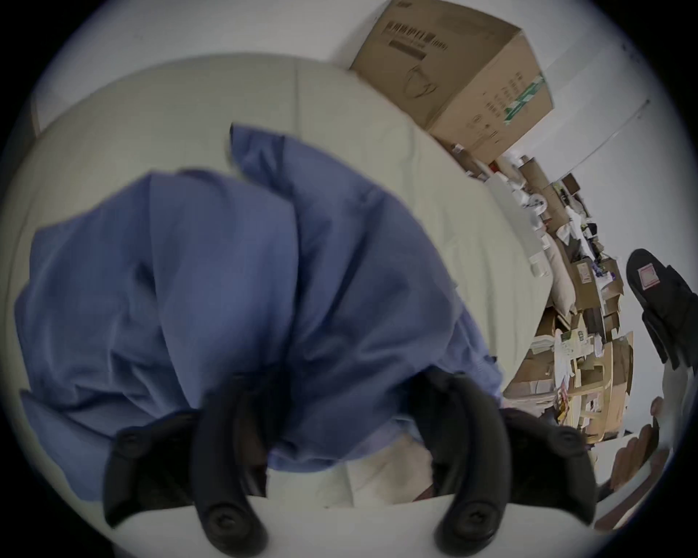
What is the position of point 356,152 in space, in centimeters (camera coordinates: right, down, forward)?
(1.0, -18.0, 25.6)

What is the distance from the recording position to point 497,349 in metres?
0.23

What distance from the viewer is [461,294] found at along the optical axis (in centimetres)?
23.3

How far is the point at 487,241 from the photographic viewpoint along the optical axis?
331 millimetres

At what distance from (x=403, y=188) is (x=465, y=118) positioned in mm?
490

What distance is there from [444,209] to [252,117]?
0.32 meters

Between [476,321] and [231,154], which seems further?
[476,321]

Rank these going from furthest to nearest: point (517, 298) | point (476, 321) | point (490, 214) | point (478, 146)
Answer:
point (478, 146) → point (490, 214) → point (517, 298) → point (476, 321)

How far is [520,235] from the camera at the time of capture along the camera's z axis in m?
0.47

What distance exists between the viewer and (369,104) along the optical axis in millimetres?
396

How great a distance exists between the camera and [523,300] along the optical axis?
333 millimetres

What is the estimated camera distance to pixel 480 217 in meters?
0.36

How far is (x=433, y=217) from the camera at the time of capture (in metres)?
0.27

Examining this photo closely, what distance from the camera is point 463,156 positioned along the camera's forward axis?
21.03 inches

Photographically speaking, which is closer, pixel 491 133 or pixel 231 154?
pixel 231 154

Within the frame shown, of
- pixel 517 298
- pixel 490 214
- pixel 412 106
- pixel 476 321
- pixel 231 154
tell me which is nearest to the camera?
pixel 231 154

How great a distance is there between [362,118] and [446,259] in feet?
1.05

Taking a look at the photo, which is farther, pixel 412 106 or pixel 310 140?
pixel 412 106

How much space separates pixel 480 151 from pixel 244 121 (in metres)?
0.85

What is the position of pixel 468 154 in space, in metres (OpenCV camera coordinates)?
(0.452, -0.476, 0.604)

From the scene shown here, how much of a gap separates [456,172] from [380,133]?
22.2cm

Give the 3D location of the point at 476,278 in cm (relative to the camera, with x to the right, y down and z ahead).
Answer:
(18.2, -0.2, 26.2)

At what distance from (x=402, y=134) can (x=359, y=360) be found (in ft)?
1.52
